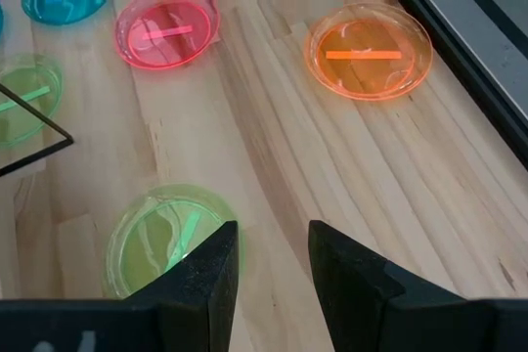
State the up/down offset of the green plate near x=171, y=240 from the gripper's pointing line in the gripper's own frame. In cm, please. Tell me briefly.
A correction of 13.4 centimetres down.
What's the along-axis gap between the gripper tips and the green plate near x=171, y=240 in cm? Tell me briefly.
The green plate near x=171, y=240 is 21.4 centimetres ahead.
Q: lateral offset of the green plate near x=171, y=240 from the end effector's fingertips. In cm, please. Tell me briefly.
Just about 9.5 centimetres left.
